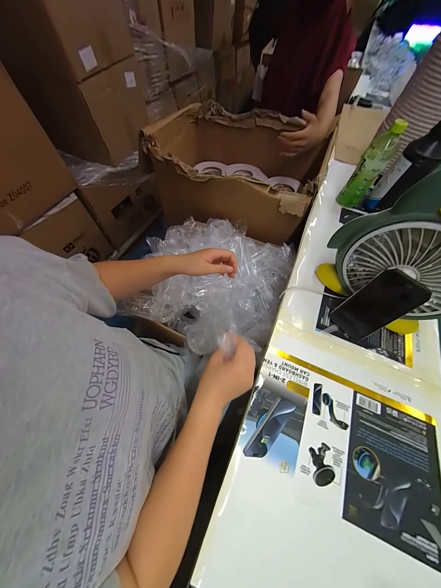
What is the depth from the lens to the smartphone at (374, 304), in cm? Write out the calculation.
Edge pixels: (337, 327), (416, 280)
Actual size across the line of sight ≈ 17.4 cm
Apparent size = √((416 − 337)² + (327 − 280)²) = 92 px
Focal length ≈ 190 px
Depth = focal length × actual size ÷ apparent size = 190 × 17.4 ÷ 92 = 35.9 cm
